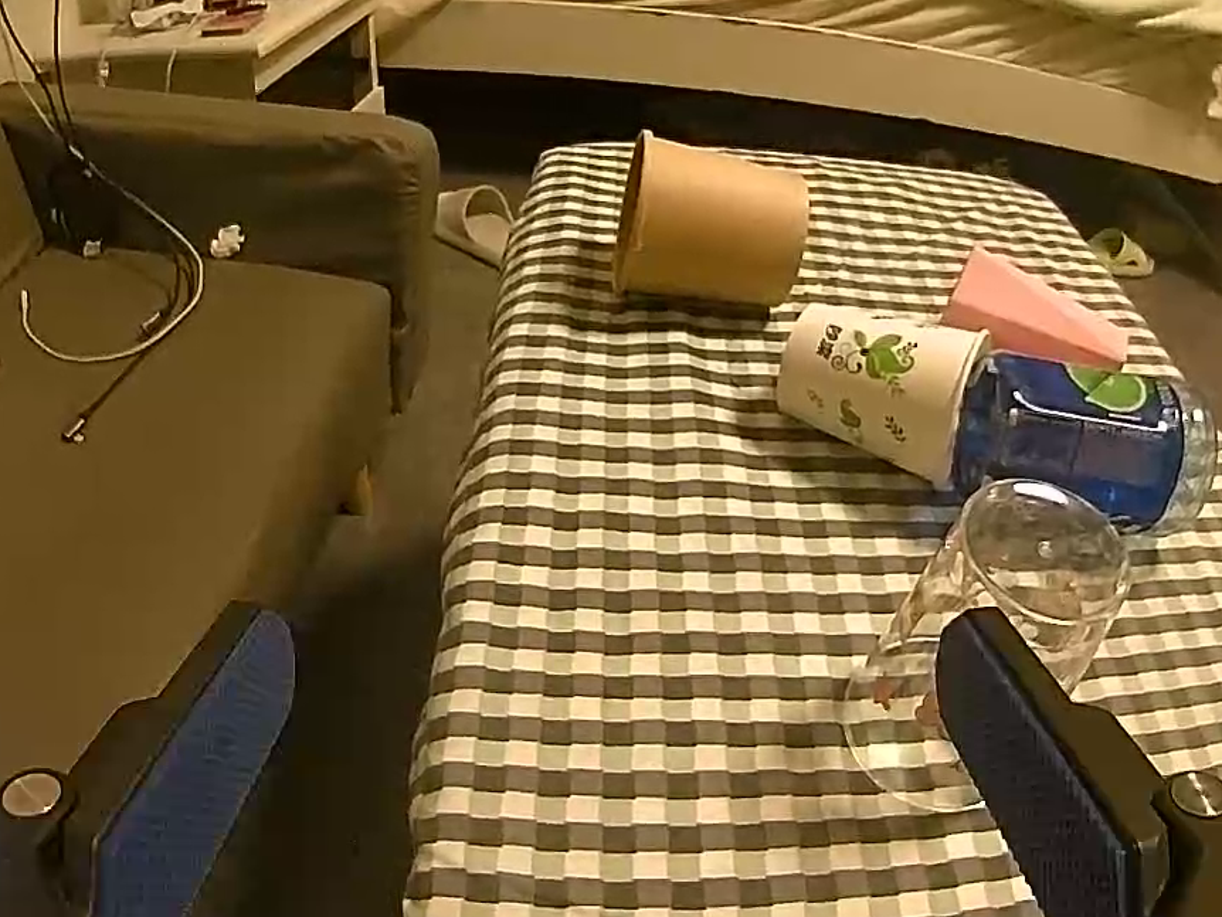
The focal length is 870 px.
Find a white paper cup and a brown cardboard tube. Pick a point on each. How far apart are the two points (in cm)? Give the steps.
White paper cup: pixel (885, 386), depth ≈ 34.4 cm
Brown cardboard tube: pixel (712, 227), depth ≈ 41.8 cm
Offset across the image ≈ 9.9 cm
Depth offset = 41.8 - 34.4 = 7.4 cm
Distance = √(offset across the image² + depth offset²) = √(9.9² + 7.4²) = 12.4 cm
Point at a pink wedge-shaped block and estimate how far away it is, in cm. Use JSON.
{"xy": [995, 296], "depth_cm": 39.1}
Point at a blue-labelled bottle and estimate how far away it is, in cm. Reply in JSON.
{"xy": [1129, 444], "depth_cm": 30.9}
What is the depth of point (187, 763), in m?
0.08
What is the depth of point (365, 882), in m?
0.66
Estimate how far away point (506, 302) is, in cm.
46.0
